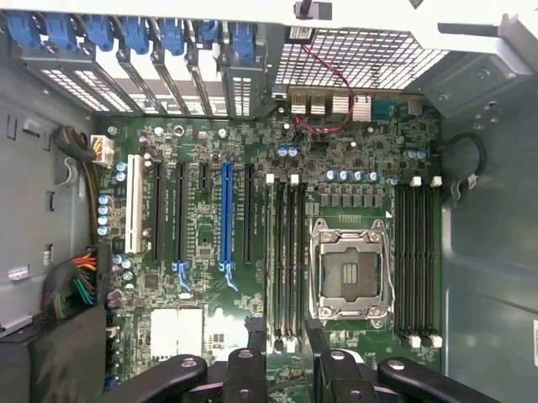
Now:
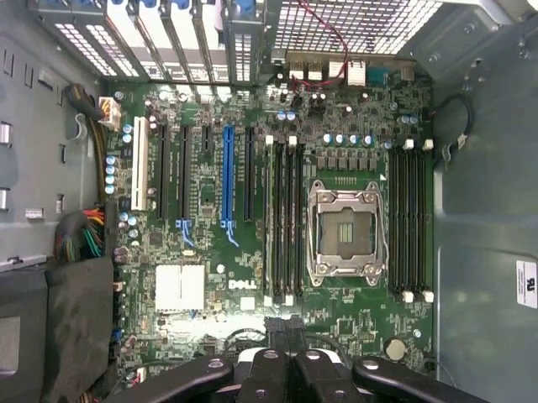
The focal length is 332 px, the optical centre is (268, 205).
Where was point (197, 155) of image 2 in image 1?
[195, 193]
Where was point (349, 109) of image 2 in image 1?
[353, 144]
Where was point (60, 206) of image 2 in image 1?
[48, 256]
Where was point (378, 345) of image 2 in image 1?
hidden
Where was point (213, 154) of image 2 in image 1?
[210, 191]
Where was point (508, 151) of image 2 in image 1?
[525, 201]
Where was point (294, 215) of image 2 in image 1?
[296, 255]
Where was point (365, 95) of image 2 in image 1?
[370, 129]
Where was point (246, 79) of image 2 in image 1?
[246, 114]
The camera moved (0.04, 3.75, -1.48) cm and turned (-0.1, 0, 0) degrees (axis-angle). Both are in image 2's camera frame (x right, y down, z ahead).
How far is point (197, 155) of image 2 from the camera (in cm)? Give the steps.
In image 1: (195, 193)
Lens distortion: small
Corrected for the turn = (195, 193) rotated by (0.1, 0, 0) degrees = (195, 192)
Disparity in y = 192 − 155 = 37 px
Pixels from centre = 192 − 205 = -13 px
Depth = (focal length × move down − pixels from centre × move ahead) ÷ disparity = (332 × 3.75 − (-13) × (-1.48)) ÷ 37 = (1245 − 19.24) ÷ 37 = 1225.76 ÷ 37 = 33.1 cm
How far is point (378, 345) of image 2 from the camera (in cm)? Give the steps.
In image 1: hidden, so can't triangulate
Depth ≈ 33.1 cm
